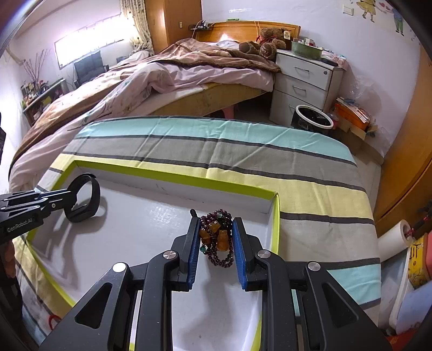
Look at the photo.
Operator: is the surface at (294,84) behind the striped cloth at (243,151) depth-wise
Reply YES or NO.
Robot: YES
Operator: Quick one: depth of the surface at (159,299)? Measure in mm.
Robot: It's about 46 mm away.
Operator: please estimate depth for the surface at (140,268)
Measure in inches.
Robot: 2.6 in.
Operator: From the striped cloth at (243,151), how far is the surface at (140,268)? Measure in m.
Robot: Close to 0.186 m.
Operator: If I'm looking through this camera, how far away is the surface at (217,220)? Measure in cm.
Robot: It's roughly 11.5 cm from the lens.
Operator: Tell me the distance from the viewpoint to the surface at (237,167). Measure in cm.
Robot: Around 20.0 cm.
